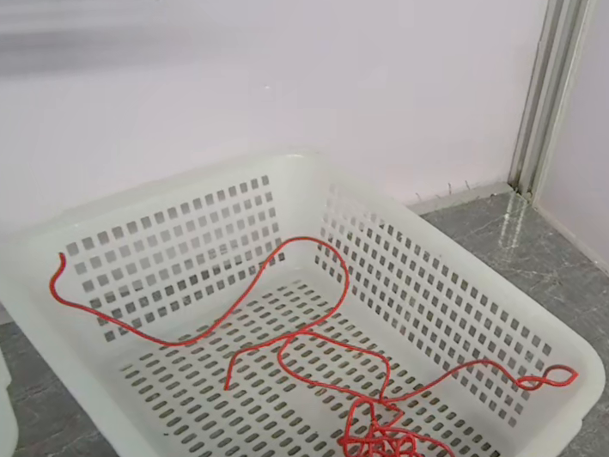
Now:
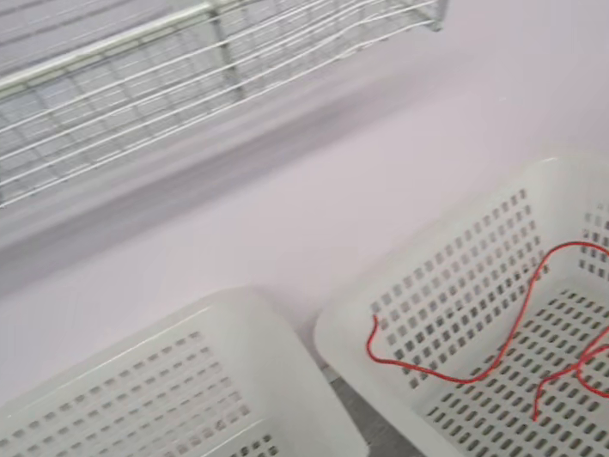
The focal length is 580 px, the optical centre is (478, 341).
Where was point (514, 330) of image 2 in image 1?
[236, 306]
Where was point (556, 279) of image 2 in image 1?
[290, 269]
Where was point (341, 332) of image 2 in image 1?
[16, 265]
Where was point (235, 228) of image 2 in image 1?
out of view
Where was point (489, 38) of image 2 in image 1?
[256, 27]
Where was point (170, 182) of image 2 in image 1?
out of view
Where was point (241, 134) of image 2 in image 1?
out of view
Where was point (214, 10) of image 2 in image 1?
out of view
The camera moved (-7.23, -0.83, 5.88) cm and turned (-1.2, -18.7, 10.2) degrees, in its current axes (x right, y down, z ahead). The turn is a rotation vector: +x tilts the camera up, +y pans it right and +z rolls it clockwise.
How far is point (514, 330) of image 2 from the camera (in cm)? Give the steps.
Match in image 1: (236, 306)
Lens distortion: small
Corrected for the turn = (236, 306) rotated by (1.2, 18.7, -10.2) degrees = (434, 321)
Disparity in x = 434 - 514 = -80 px
Pixels from centre = 434 - 478 = -44 px
Depth = (focal length · move right - pixels from centre · move ahead) / disparity = (580 · (-7.23) - (-44) · 5.88) / (-80) = (-4193.4 - (-258.72)) / (-80) = -3934.68 / (-80) = 49.2 cm
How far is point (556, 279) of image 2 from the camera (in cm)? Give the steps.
Match in image 1: (290, 269)
Lens distortion: small
Corrected for the turn = (290, 269) rotated by (1.2, 18.7, -10.2) degrees = (474, 277)
Disparity in x = 474 - 556 = -82 px
Pixels from centre = 474 - 478 = -4 px
Depth = (focal length · move right - pixels from centre · move ahead) / disparity = (580 · (-7.23) - (-4) · 5.88) / (-82) = (-4193.4 - (-23.52)) / (-82) = -4169.88 / (-82) = 50.9 cm
